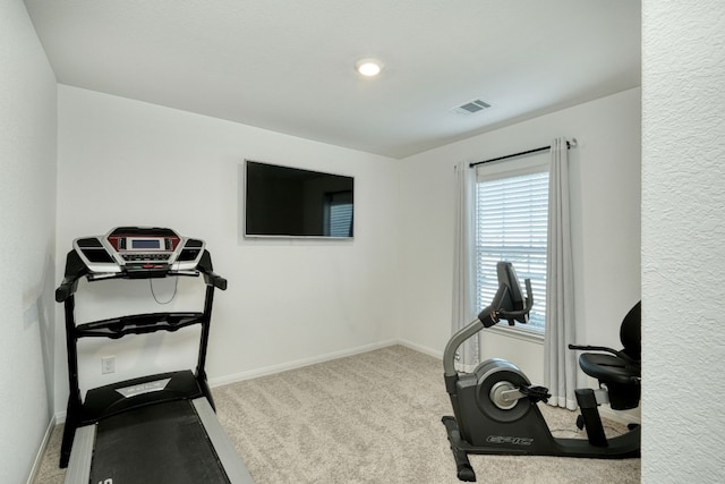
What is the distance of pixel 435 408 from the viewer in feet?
8.87

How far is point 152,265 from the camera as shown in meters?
2.20

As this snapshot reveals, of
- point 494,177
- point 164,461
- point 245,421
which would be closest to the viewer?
point 164,461

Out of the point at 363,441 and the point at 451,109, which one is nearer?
the point at 363,441

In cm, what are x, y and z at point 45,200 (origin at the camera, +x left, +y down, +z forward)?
(198, -26, 213)

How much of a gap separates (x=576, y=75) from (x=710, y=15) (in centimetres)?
201

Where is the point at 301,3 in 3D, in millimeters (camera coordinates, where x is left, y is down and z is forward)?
(287, -1128, 1622)

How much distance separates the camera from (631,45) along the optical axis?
1925 millimetres

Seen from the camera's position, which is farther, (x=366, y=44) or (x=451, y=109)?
(x=451, y=109)

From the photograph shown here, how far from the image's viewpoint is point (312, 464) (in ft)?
6.67

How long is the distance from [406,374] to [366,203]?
1996 millimetres

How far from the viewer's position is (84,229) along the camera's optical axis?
251 centimetres

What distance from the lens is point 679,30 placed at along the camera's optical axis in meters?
0.62

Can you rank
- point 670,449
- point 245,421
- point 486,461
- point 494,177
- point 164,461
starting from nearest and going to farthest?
1. point 670,449
2. point 164,461
3. point 486,461
4. point 245,421
5. point 494,177

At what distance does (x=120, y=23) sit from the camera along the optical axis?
177cm

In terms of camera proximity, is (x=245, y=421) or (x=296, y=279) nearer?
(x=245, y=421)

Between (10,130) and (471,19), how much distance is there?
2.21m

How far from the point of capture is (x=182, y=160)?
292 cm

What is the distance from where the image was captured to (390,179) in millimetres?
4414

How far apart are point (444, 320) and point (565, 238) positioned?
5.30ft

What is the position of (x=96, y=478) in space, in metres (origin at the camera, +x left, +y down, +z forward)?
(1.25, 1.12, 1.61)

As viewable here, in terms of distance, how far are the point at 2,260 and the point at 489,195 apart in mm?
3499

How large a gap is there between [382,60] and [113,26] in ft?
4.81
